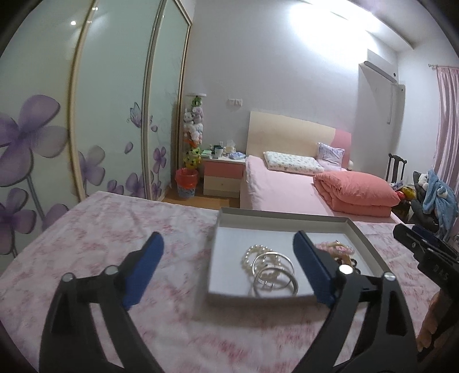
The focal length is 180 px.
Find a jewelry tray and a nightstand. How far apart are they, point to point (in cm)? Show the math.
Jewelry tray: pixel (239, 229), depth ≈ 35.2 cm
Nightstand: pixel (223, 172), depth ≈ 195.7 cm
Offset in the image plane ≈ 25.8 cm
Depth offset = 195.7 − 35.2 = 160.5 cm
Distance = √(offset in the image plane² + depth offset²) = √(25.8² + 160.5²) = 162.6 cm
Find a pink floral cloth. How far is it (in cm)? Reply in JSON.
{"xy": [188, 334], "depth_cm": 14.7}
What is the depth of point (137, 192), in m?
1.34
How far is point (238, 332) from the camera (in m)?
0.16
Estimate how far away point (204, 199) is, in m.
1.99
